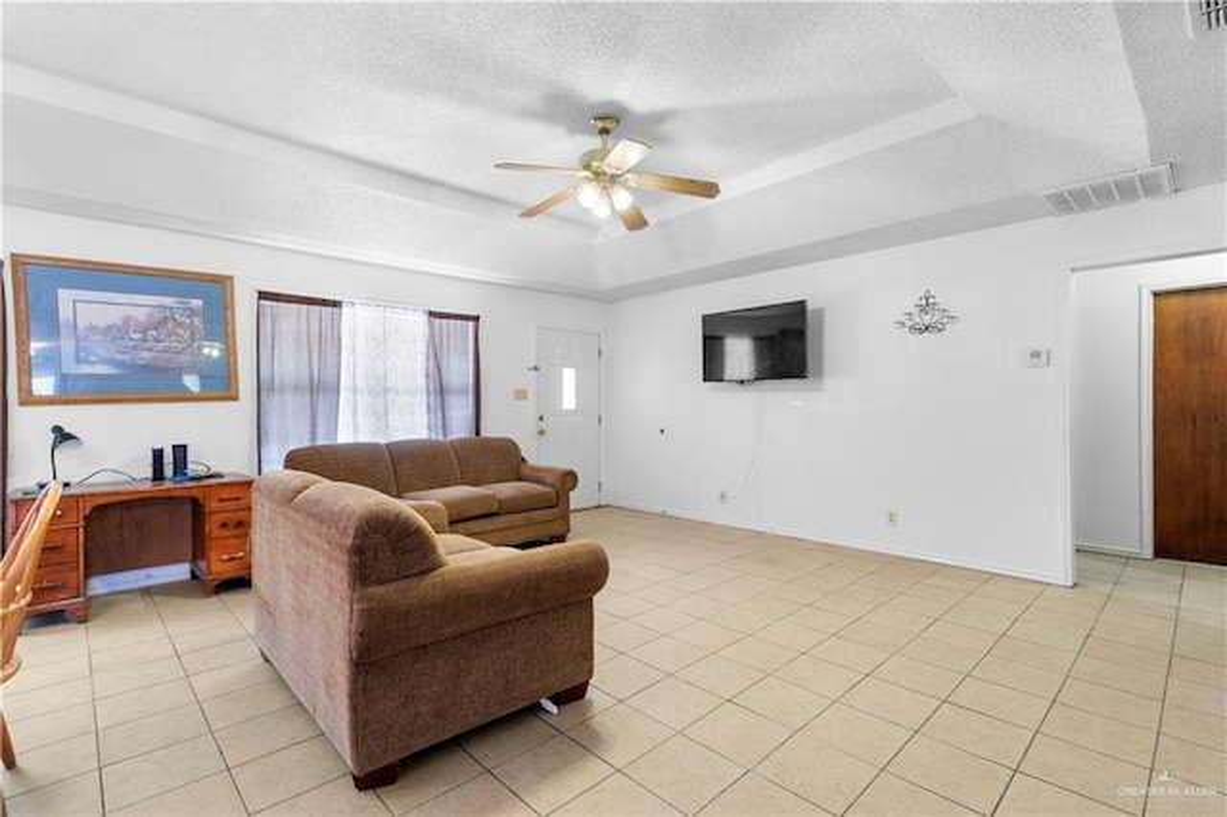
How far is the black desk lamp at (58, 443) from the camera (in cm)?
370.5
